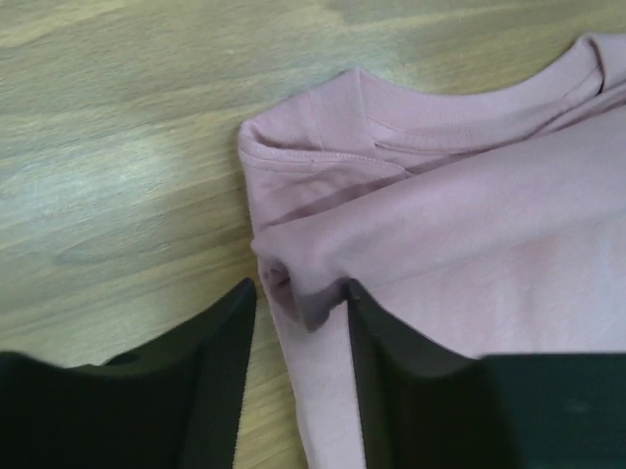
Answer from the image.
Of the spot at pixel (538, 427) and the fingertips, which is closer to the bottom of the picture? the spot at pixel (538, 427)
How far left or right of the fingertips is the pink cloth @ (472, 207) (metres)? 0.077 metres to the right
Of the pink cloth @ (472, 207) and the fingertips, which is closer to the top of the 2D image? the pink cloth @ (472, 207)
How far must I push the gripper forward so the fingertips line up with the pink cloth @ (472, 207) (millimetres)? 39 millimetres
